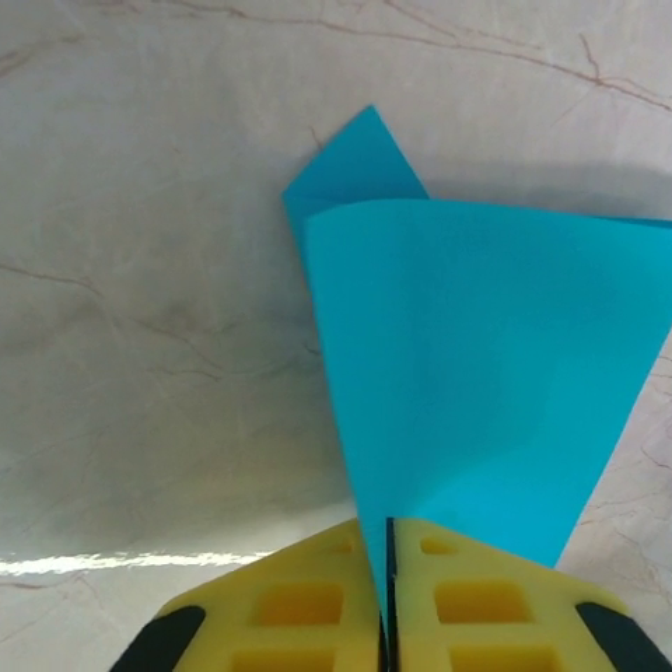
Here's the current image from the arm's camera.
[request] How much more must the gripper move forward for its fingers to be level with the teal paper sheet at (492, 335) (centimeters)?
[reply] 1.8 centimeters
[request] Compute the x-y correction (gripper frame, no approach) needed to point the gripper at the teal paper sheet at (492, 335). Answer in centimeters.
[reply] 1.8 centimeters to the right, 3.1 centimeters up
